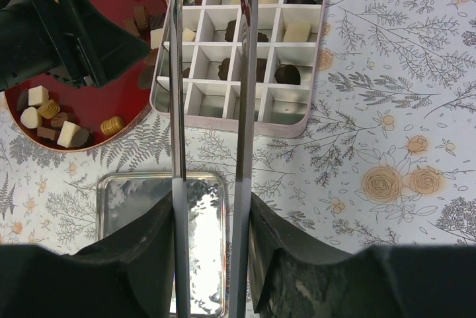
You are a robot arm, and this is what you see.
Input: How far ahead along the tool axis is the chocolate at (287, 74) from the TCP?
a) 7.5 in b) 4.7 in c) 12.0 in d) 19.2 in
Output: a
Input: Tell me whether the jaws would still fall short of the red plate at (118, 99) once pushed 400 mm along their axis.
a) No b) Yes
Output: a
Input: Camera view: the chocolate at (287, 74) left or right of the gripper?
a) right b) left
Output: a
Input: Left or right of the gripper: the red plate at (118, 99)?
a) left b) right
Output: a
